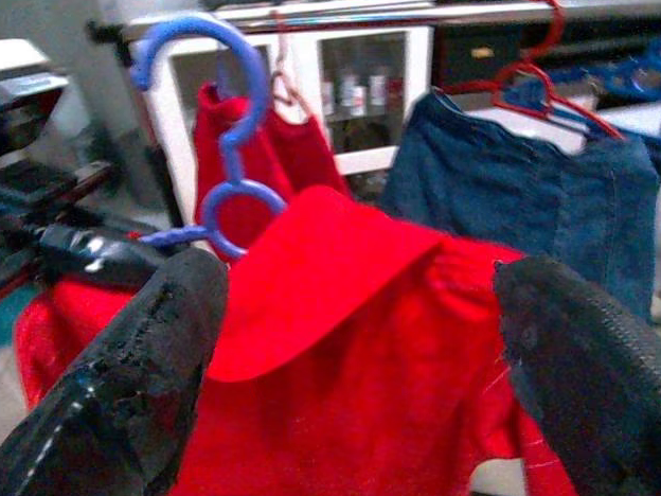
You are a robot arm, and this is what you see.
### What distance separates the shirt at (345, 311) from the camera?
18 centimeters

### If I'm looking through this camera, how far away is the spot at pixel (234, 183)?
19 centimeters

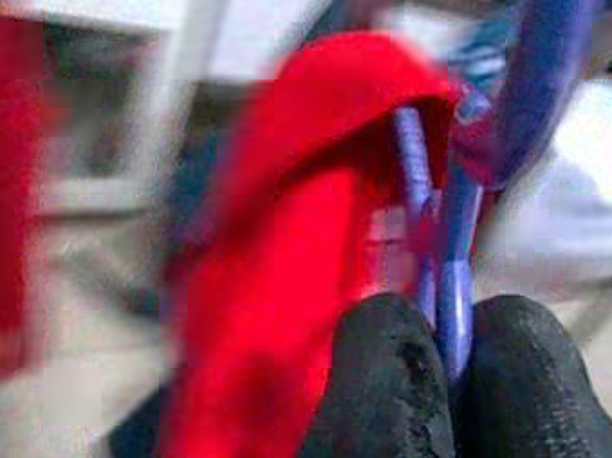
### What distance separates the spot at pixel (352, 168) from the camera?
16 centimeters

### If I'm looking through this camera, how far away is the spot at pixel (315, 229)?
16 centimeters

